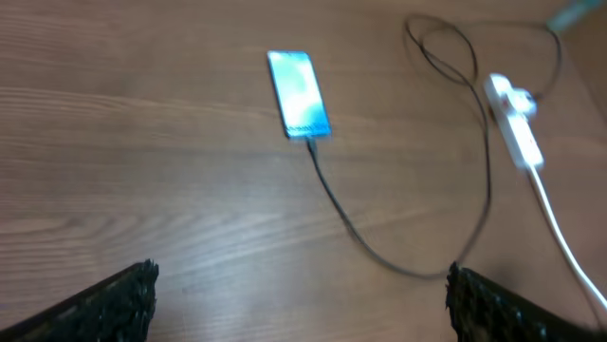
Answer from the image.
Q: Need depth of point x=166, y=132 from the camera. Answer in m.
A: 0.411 m
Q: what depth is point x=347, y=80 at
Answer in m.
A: 0.553 m
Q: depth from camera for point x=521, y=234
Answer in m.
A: 0.559 m
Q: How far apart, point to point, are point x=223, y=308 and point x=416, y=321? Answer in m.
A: 0.269 m
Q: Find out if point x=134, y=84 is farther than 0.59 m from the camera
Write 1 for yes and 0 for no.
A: 0
